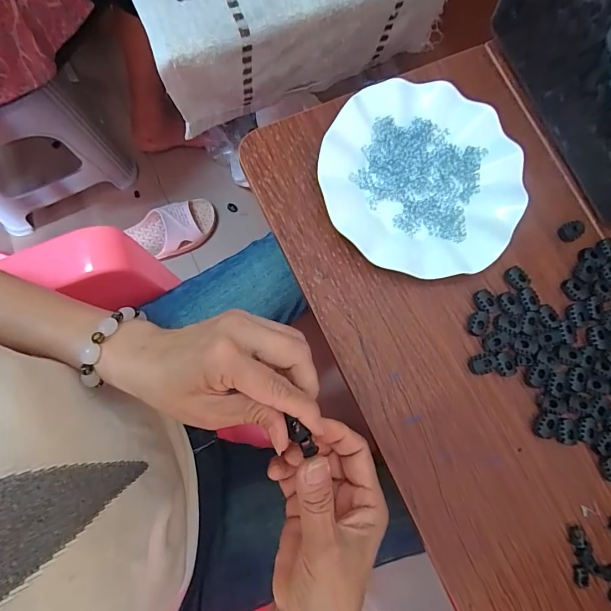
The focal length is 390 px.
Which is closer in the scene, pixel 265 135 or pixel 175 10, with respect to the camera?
pixel 265 135

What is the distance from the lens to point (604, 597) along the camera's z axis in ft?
1.035

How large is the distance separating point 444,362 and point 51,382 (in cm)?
29.6

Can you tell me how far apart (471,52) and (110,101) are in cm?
84.7

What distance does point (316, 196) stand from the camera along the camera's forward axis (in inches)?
14.17

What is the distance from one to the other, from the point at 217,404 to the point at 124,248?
8.87 inches

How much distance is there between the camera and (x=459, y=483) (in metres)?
0.322

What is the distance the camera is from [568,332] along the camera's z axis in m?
0.347

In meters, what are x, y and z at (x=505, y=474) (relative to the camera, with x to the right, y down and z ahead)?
(0.168, 0.142, 0.330)

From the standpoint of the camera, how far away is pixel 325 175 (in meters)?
0.343

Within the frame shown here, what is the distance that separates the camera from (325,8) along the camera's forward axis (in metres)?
0.424

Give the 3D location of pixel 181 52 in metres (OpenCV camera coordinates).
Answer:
(-0.128, -0.259, 0.401)

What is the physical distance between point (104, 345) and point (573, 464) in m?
0.388

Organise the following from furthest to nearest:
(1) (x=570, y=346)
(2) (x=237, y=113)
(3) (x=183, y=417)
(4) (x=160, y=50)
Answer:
(2) (x=237, y=113) → (4) (x=160, y=50) → (1) (x=570, y=346) → (3) (x=183, y=417)

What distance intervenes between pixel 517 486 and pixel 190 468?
297 mm

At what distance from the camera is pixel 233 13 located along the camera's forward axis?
413mm

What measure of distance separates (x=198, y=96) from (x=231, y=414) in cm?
39.9

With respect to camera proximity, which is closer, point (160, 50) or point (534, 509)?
point (534, 509)

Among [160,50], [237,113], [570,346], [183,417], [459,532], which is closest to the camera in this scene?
[183,417]

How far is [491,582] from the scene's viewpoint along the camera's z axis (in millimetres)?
310

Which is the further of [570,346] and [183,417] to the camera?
[570,346]

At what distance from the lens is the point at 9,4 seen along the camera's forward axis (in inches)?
18.43

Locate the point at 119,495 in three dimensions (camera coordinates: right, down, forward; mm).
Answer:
(-110, 112, 230)
